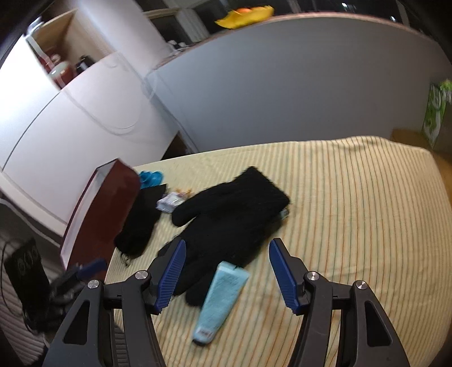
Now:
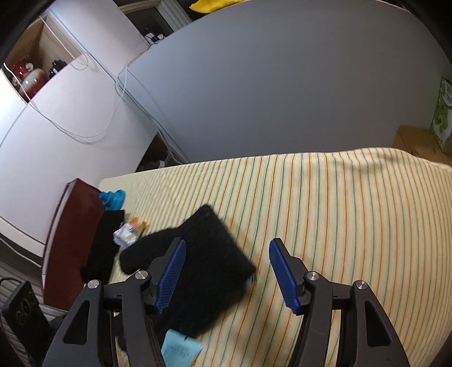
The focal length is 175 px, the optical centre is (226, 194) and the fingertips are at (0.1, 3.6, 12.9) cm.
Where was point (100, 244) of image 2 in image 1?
[136, 216]
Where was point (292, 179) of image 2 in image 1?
[305, 156]
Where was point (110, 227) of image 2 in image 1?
[152, 198]
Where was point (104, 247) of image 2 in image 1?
[140, 218]
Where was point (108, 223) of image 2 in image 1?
[150, 195]
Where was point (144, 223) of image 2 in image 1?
[189, 190]
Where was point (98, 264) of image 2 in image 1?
[136, 231]
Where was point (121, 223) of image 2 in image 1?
[164, 194]
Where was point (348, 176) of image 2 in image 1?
[342, 154]
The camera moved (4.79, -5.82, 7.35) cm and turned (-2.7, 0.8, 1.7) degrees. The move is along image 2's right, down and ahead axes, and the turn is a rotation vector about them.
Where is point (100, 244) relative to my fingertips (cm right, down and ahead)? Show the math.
Match in image 1: (136, 216)
Lens distortion: too large to triangulate
Depth by eye ≈ 24.1 cm
Right of the camera ≈ -22.3 cm
Down from the camera ≈ 8.8 cm
Offset = (right, down, depth) − fingertips = (-22.3, 8.8, 24.1) − (0.1, 3.6, 12.9) = (-22.4, 5.2, 11.2) cm
Between the fingers? no
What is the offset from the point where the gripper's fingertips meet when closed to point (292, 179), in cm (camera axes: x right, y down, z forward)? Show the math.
Match in image 1: (305, 156)
Lens distortion: too large to triangulate
Depth by eye ≈ 16.5 cm
Right of the camera ≈ 6.5 cm
Down from the camera ≈ -1.4 cm
Offset = (right, down, depth) − fingertips = (6.5, -1.4, 16.5) − (0.1, 3.6, 12.9) = (6.4, -5.0, 3.6) cm
Between the fingers? no
